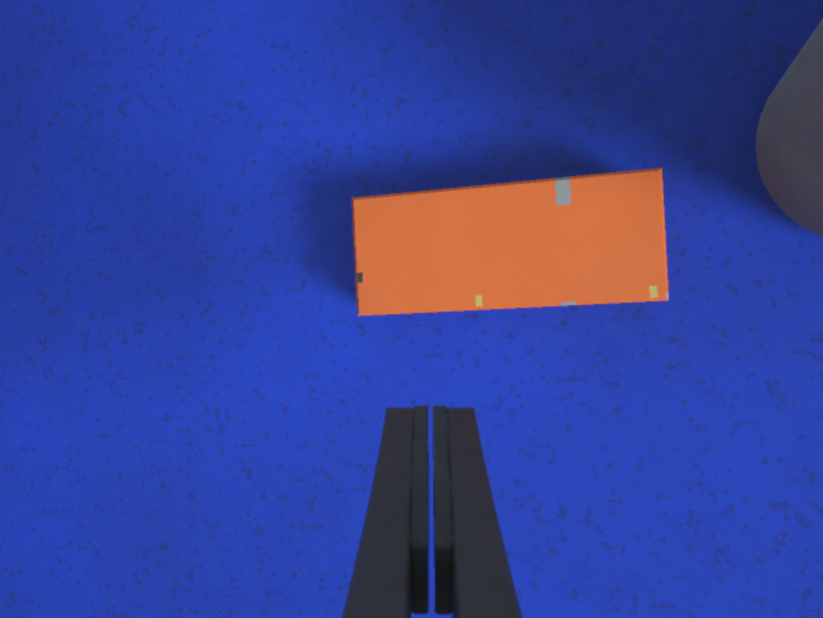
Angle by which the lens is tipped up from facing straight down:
12 degrees
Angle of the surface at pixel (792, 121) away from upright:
8 degrees
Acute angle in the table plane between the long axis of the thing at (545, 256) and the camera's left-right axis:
3 degrees
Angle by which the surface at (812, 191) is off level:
82 degrees
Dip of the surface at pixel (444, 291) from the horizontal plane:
0 degrees
